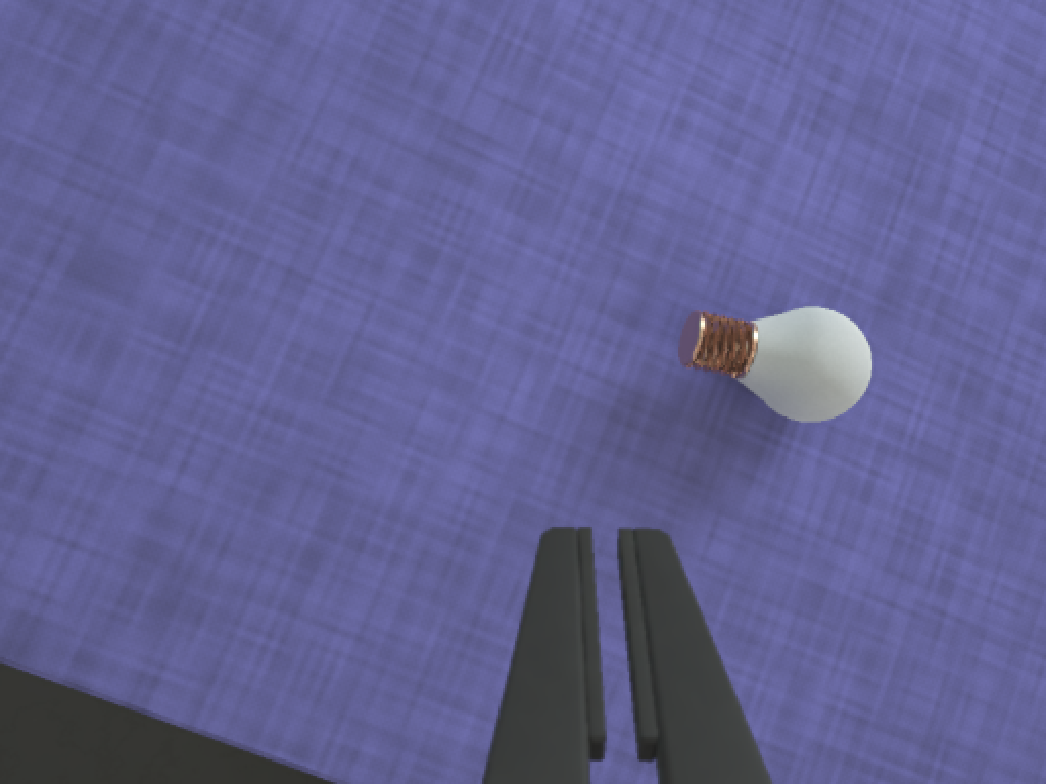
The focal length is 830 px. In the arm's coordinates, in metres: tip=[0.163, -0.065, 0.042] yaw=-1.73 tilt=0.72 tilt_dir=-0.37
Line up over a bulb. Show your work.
Bulb: pixel (785, 358)
Going straight down, the gripper lands at: (511, 504)
Error right in the image ≈ 0.070 m
Error up in the image ≈ 0.041 m
Image right, in the arm's axes = (cos(yaw), sin(yaw)) = (cos(-1.73), sin(-1.73)) = (-0.159, -0.987)
Image up, in the arm's axes = (-sin(yaw), cos(yaw)) = (0.987, -0.159)
Move = error right · image right + error up · image up = 0.070 · (-0.159, -0.987) + 0.041 · (0.987, -0.159) = (0.029, -0.076) m
Goal = tip + move = (0.163, -0.065) + (0.029, -0.076) = (0.192, -0.141) m
Distance to move = √(0.029² + (-0.076)²) = 0.081 m
Lined up before the move (within 0.02 m)? 0.081 ≥ 0.02, so no
